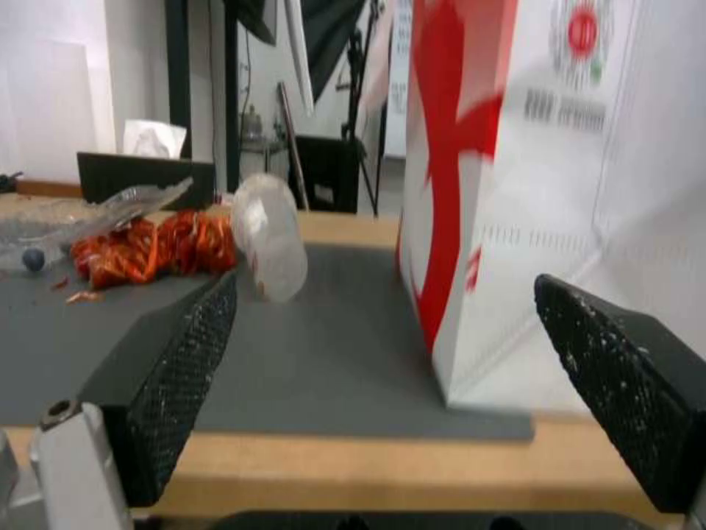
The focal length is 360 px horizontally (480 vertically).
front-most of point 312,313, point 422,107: point 422,107
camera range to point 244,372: 0.277 m
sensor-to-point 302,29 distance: 1.233 m
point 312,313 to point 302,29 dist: 1.089 m
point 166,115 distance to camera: 0.975 m
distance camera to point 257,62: 2.473 m
